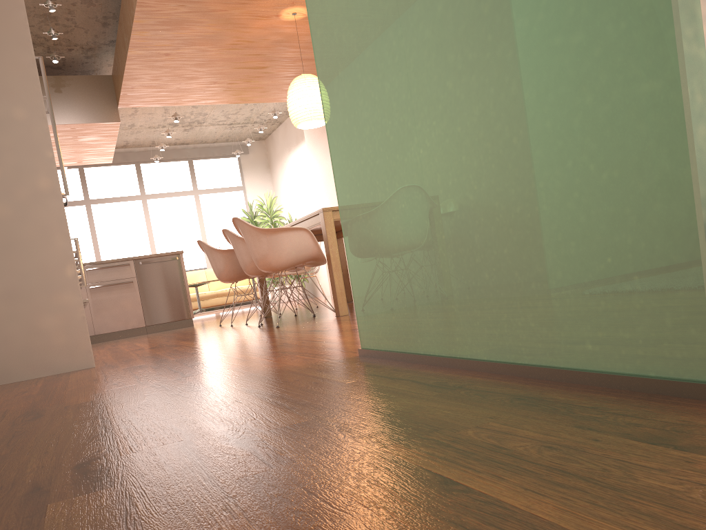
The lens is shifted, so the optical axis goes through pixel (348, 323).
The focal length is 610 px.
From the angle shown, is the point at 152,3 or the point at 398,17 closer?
the point at 398,17

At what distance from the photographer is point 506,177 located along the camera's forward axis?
1.30 meters

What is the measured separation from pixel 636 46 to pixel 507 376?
71cm

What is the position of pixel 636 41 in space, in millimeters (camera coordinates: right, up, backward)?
(459, 450, -969)

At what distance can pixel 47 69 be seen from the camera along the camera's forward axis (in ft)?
24.7

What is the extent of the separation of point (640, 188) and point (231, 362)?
6.31ft

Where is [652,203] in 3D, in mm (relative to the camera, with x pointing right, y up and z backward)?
(497, 197, -994)

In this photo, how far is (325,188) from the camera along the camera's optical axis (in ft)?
28.4

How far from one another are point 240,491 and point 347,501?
0.63 feet

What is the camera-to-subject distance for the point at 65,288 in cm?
348

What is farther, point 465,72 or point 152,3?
point 152,3

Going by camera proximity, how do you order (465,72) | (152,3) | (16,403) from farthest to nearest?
(152,3), (16,403), (465,72)

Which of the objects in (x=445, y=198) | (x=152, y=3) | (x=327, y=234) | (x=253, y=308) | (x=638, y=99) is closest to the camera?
(x=638, y=99)

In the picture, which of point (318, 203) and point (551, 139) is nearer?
point (551, 139)

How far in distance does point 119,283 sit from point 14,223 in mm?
3530

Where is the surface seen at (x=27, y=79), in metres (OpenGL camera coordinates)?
(-1.79, 1.36, -3.40)

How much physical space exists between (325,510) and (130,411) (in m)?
1.16

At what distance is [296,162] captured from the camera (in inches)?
449

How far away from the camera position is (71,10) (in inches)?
243

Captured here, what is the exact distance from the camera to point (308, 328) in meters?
3.90

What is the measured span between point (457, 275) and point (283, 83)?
6.80 meters

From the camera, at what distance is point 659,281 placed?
39.7 inches

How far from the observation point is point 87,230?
37.6 feet
